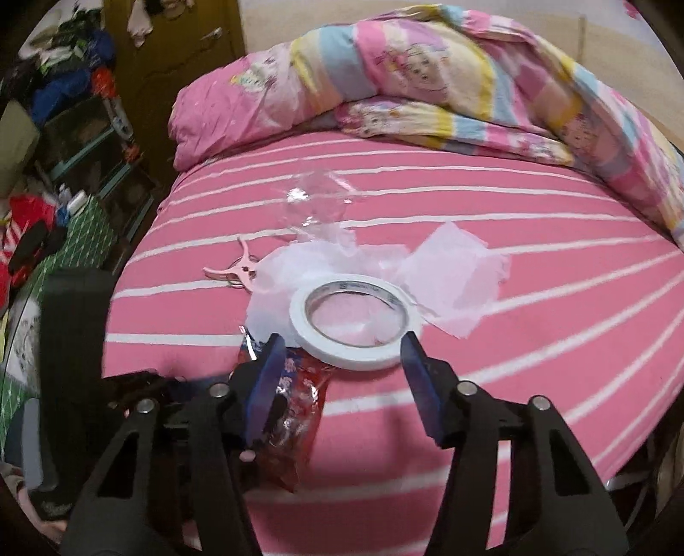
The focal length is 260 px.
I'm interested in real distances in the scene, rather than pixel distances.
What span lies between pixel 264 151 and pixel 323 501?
0.552 meters

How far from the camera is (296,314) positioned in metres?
0.201

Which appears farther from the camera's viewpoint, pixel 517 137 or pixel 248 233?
pixel 517 137

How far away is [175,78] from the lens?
3.295 feet

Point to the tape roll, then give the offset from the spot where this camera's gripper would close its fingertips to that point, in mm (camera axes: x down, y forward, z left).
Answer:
(354, 327), offset (7, 88, -9)

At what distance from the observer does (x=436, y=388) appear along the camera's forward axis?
0.260 ft

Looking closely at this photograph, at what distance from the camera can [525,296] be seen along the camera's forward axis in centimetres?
22.4

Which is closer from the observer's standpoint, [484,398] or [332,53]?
[484,398]

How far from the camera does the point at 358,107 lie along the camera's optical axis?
17.51 inches

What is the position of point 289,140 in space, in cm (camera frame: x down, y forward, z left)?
(-28.5, 50.2, 11.4)

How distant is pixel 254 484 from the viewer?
134 mm

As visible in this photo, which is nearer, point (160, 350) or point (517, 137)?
point (160, 350)

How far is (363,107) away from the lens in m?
0.439

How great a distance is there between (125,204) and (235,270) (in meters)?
1.556

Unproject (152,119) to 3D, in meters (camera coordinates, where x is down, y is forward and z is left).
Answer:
(-1.018, 1.158, 1.247)

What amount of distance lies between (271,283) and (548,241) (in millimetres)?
351

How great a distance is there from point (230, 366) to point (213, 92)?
0.573 m

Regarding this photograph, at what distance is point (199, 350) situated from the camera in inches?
8.05
